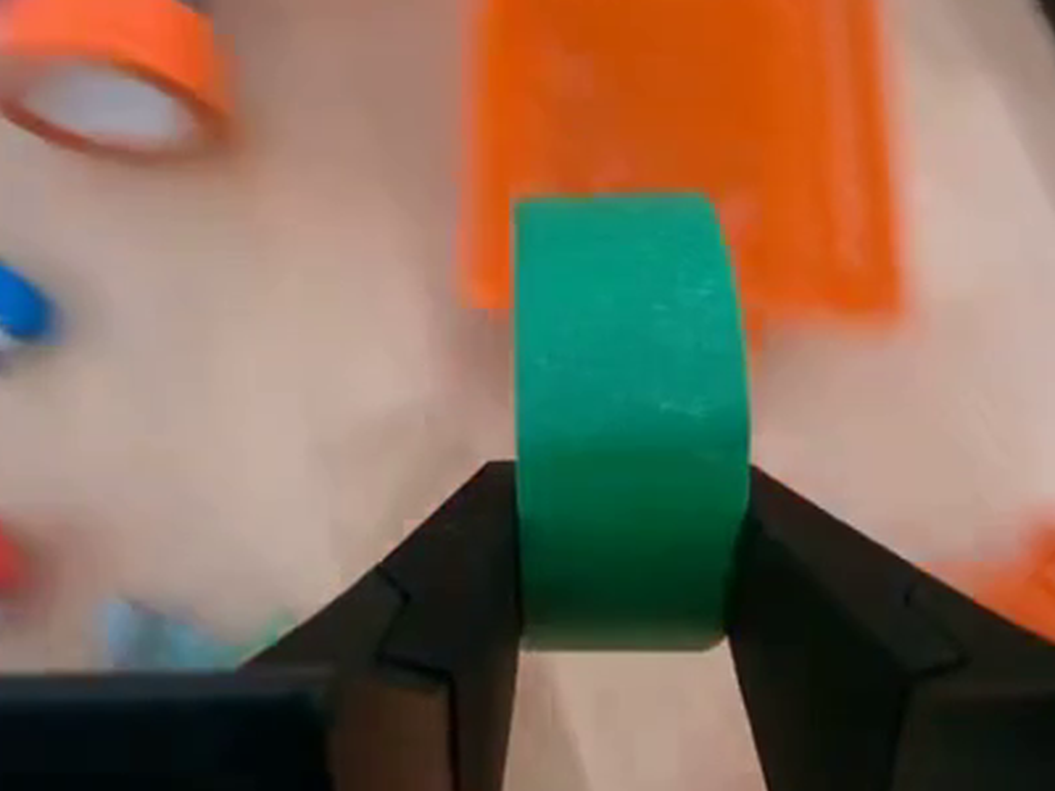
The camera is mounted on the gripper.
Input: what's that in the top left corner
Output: It looks like a roll of orange tape with a pale opening.
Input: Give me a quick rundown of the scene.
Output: Two black gripper fingers hold a green, rounded item that looks like a roll of tape, over a pale beige surface. Behind it are a flat orange tray-like object and an orange ring at the top left. Blurry bits of blue, red, teal and orange things show around the edges.
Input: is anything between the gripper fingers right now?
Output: Yes, something's gripped.
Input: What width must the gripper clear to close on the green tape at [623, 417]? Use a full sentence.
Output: From the image, the width of the green tape at [623, 417] is estimated at 1.0 in.
